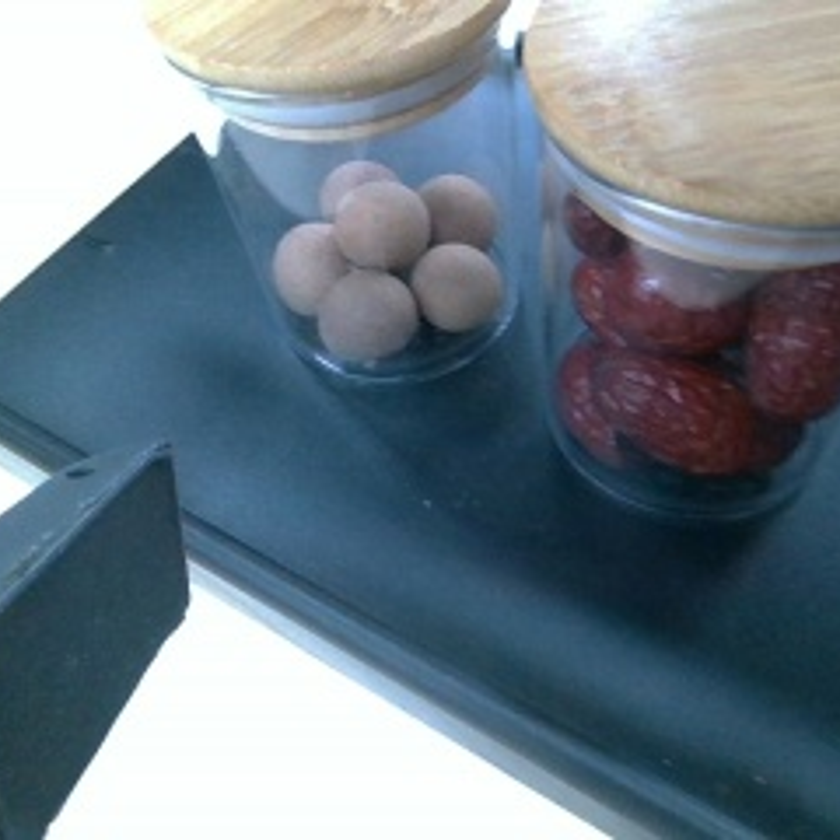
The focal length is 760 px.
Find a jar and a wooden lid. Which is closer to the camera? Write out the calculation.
Jar: at (355, 138), depth ≈ 12.6 cm
Wooden lid: at (768, 113), depth ≈ 9.5 cm
Compare the depths: 9.5 < 12.6
Closer: wooden lid
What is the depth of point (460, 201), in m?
0.152
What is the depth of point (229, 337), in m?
0.199
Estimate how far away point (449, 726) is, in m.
0.147
